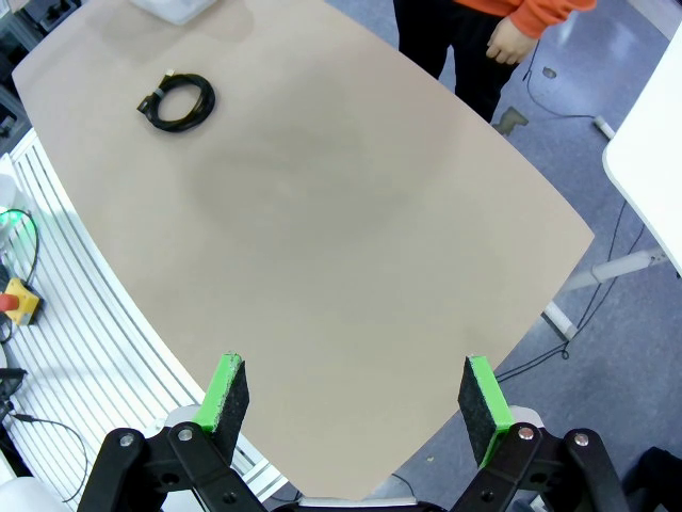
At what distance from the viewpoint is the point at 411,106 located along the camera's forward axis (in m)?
0.579

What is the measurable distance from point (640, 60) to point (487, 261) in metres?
2.488

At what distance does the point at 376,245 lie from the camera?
0.536 metres

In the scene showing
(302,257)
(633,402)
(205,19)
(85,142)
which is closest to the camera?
(302,257)

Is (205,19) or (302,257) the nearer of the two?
(302,257)

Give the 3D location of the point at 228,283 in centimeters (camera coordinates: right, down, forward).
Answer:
(-16.0, 2.4, 52.5)

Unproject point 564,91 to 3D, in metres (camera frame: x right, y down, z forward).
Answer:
(1.156, -0.909, 1.625)

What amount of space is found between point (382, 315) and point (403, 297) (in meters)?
0.039

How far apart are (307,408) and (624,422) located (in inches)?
65.12

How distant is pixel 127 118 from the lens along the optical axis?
57.8 centimetres

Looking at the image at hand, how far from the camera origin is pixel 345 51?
0.601 metres

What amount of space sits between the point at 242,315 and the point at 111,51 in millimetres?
627

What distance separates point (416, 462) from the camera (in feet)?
4.329

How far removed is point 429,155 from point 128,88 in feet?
1.842

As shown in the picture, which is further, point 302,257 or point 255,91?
point 255,91

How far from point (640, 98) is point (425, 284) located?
68.6 centimetres

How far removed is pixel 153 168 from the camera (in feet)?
1.832

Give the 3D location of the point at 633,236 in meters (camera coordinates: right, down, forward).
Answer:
(1.409, -0.143, 1.481)

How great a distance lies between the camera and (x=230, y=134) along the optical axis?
568mm

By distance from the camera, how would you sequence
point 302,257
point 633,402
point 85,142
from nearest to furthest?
1. point 302,257
2. point 85,142
3. point 633,402

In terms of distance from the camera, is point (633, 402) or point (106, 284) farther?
point (633, 402)

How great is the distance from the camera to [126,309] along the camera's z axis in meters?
0.658

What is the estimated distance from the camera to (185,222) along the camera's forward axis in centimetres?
54.1
